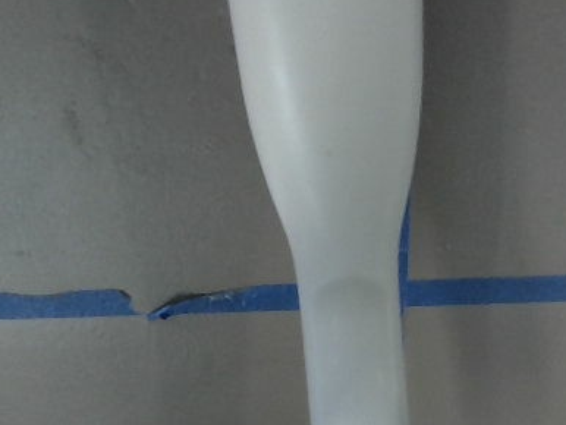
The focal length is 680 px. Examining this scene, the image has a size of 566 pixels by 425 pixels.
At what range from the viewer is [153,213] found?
0.207 m

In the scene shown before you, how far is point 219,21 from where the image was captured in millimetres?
184

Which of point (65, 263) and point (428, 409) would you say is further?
point (428, 409)

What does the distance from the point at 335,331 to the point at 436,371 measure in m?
0.112

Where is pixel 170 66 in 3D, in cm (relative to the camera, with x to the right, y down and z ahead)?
(-3.1, -4.0, 18.9)

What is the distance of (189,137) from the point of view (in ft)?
0.647

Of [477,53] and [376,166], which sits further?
[477,53]

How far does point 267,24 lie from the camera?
133 millimetres

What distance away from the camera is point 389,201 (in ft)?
0.459

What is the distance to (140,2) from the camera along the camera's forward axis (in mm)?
182

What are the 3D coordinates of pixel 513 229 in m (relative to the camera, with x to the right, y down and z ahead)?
(0.071, 0.005, 0.207)

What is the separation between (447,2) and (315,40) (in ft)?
0.212

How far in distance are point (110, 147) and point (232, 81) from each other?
1.60 inches

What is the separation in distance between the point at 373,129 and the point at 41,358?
14.8 cm

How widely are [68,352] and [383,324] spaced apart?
133mm

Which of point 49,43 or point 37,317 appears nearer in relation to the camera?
point 49,43

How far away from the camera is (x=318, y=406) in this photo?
13.3 cm

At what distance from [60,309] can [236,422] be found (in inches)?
2.84

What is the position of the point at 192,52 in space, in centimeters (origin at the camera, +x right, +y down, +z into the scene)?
(-2.4, -4.4, 18.7)

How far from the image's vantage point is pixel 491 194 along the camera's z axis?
203 mm

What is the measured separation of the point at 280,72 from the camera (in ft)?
0.445

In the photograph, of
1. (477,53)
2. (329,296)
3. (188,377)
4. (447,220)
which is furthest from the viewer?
(188,377)

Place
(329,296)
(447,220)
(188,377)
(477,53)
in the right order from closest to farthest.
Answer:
(329,296)
(477,53)
(447,220)
(188,377)
